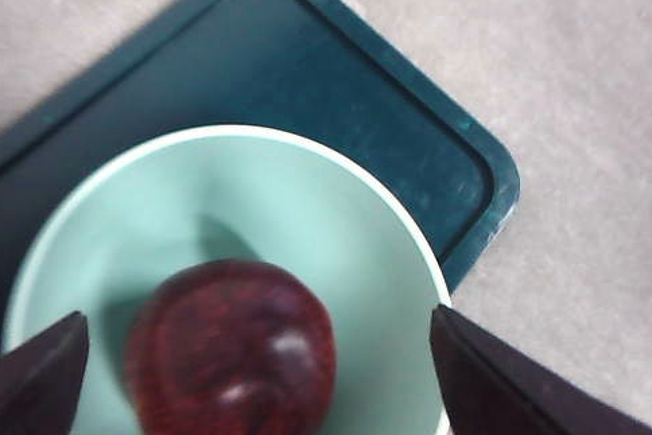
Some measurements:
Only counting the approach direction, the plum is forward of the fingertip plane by 28 mm.
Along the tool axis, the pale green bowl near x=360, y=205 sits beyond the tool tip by 75 mm.
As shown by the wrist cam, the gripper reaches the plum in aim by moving down.
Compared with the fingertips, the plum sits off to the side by 9 mm to the left.
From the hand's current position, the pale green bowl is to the right.
